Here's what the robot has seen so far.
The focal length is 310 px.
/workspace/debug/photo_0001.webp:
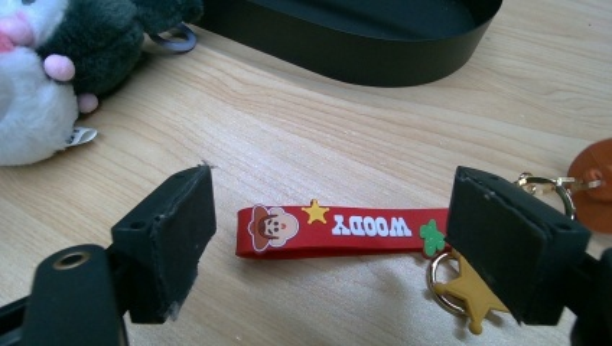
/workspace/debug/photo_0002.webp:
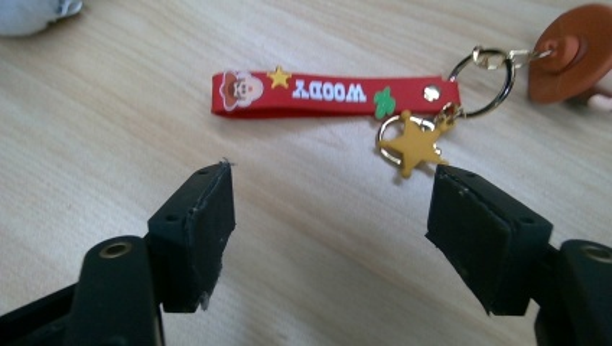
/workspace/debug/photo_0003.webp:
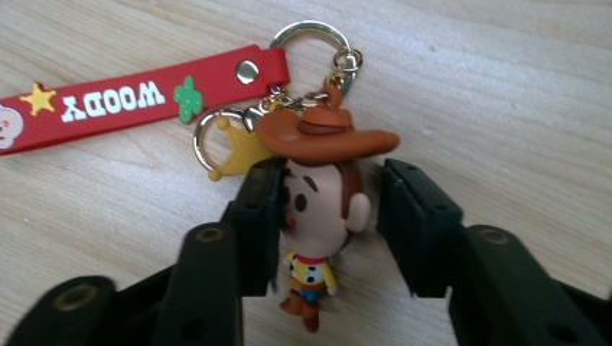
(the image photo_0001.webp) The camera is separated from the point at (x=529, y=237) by 6.4 cm.
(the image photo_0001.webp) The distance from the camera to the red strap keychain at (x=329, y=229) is 11.2 cm.
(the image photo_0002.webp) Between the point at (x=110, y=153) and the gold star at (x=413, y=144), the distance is 13.1 cm.
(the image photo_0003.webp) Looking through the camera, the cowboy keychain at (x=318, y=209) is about 8.3 cm away.
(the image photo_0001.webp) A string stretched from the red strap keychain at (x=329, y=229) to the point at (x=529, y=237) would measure 6.1 cm.
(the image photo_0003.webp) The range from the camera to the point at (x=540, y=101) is 10.4 cm.
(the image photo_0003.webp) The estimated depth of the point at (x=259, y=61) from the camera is 10.3 cm.
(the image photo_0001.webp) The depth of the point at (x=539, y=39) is 21.4 cm.
